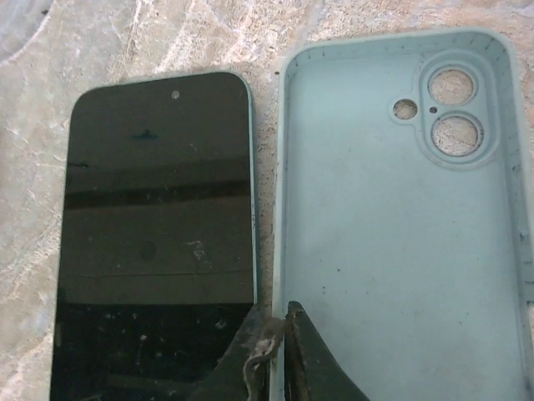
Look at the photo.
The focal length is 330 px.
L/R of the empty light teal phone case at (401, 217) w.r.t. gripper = Right
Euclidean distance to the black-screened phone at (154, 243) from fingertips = 1.9in
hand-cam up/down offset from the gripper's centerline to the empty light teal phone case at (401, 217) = 0.8in up
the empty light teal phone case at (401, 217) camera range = 4.2in
